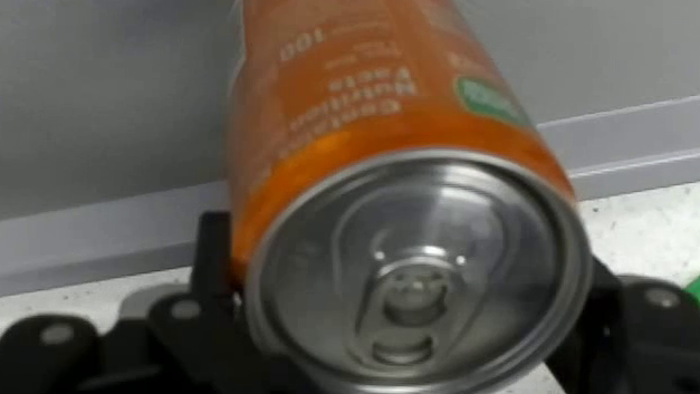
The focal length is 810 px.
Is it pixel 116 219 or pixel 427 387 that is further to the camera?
pixel 116 219

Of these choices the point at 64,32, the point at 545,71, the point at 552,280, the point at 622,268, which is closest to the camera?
the point at 552,280

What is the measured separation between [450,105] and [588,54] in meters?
0.134

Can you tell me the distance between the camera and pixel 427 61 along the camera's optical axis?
0.467 ft

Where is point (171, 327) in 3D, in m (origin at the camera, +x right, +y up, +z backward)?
(-0.025, -0.018, -0.112)

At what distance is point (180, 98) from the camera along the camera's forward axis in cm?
24.3

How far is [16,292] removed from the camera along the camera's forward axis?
25.9 centimetres

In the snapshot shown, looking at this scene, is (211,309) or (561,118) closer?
(211,309)

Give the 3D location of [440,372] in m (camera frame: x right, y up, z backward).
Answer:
(0.015, -0.031, -0.150)

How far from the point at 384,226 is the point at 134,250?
143mm

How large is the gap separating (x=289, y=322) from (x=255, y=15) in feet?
0.239

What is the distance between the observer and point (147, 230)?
0.257m

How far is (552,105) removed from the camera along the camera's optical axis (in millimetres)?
260

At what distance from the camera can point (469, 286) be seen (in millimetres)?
141

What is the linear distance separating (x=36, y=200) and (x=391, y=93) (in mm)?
166

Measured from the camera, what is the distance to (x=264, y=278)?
13.5 cm

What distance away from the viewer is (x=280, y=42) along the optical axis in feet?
0.522

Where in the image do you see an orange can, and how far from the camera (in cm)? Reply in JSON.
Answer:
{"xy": [356, 47], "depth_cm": 14.7}
